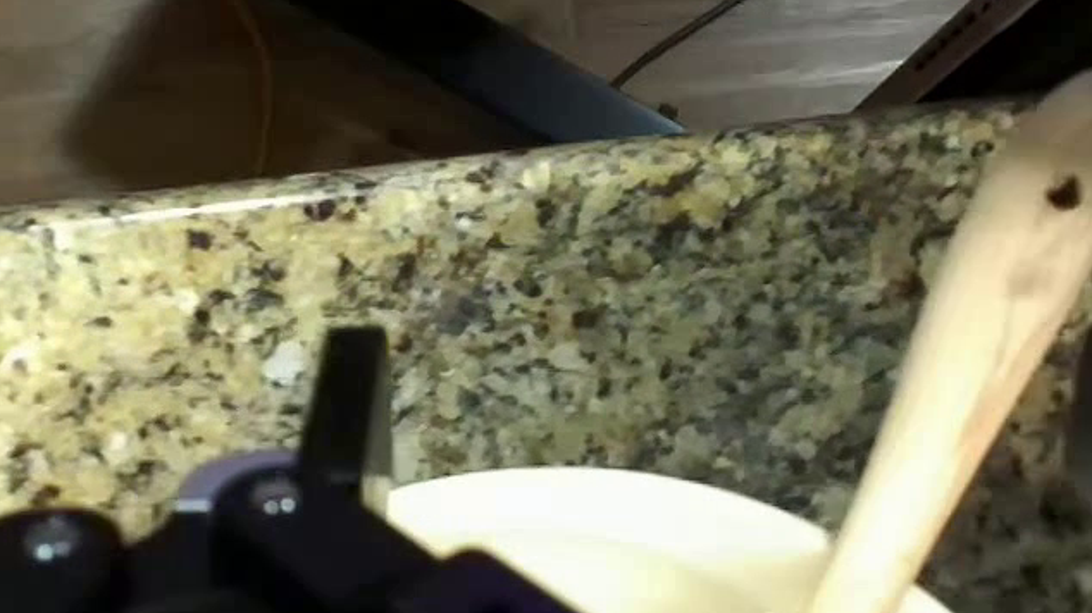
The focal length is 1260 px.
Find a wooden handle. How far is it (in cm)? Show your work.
Location: (1027, 238)
Opposite edges: (913, 331), (1024, 385)
Size in the image = sqrt((1024 - 913)^2 + (385 - 331)^2) = 123 px
Physical size ≈ 2.1 cm
Distance = focal length * physical size / size in the image = 1260 * 2.1 / 123 = 21.5 cm
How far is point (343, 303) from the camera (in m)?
0.37
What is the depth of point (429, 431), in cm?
36.3
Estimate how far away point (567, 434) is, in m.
0.37
